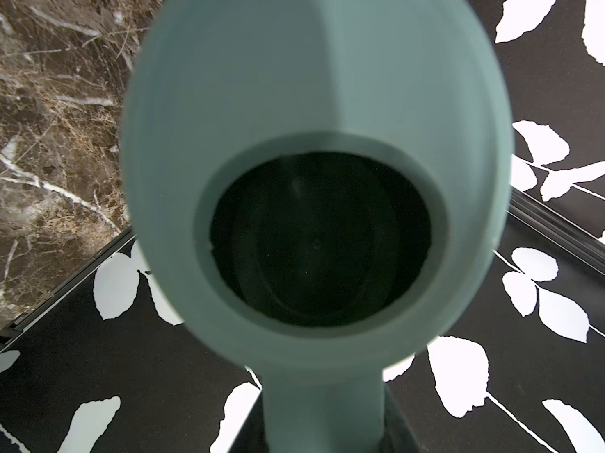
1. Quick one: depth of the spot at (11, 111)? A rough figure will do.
0.22 metres
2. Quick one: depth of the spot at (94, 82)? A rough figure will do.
0.25 metres
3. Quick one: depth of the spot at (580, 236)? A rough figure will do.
0.46 metres
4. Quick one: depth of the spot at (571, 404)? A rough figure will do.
0.37 metres
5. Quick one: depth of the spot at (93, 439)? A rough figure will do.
0.35 metres
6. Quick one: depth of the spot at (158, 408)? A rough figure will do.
0.36 metres
